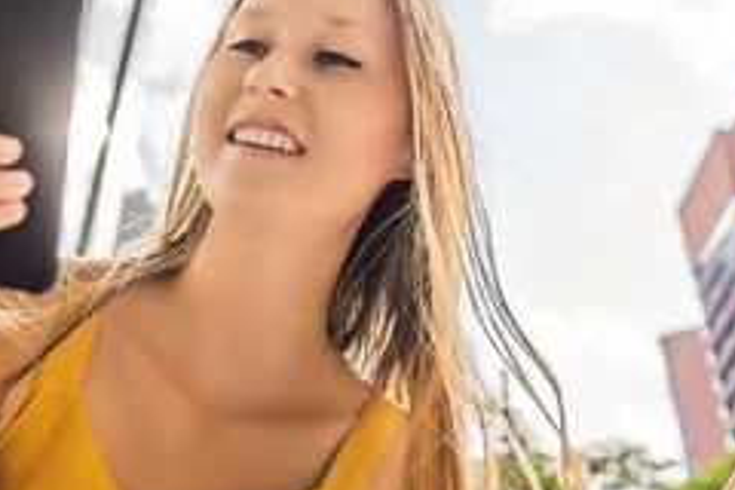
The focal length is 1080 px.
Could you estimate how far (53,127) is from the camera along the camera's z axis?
3.35ft

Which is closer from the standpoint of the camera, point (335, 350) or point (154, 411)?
point (154, 411)

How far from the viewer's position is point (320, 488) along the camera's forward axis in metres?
1.65

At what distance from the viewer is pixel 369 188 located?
1781 mm

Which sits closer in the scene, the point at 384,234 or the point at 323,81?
the point at 323,81

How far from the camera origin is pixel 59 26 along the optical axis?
108 cm

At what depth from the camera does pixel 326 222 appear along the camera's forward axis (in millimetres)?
1758

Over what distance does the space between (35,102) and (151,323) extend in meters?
0.78

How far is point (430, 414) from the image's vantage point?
1.89 m

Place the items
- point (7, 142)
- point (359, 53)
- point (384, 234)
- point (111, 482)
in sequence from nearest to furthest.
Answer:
point (7, 142), point (111, 482), point (359, 53), point (384, 234)

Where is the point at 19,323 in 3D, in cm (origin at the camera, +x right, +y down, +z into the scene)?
(-49, 11, 152)

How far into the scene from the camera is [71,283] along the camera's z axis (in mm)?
1714

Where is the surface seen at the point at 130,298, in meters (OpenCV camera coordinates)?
(-0.39, 0.09, 1.78)

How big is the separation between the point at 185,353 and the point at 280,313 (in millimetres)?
174

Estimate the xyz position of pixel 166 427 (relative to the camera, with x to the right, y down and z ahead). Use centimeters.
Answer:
(-31, 28, 164)

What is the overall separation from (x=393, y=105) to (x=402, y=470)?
2.00 ft

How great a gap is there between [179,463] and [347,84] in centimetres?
64

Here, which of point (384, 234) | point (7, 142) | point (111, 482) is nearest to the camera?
point (7, 142)

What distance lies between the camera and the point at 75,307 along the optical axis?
5.47 ft

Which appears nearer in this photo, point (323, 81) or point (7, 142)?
point (7, 142)

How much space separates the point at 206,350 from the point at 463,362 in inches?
19.0

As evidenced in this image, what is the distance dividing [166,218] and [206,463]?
0.56 meters

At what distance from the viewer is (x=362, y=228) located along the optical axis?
6.89 feet
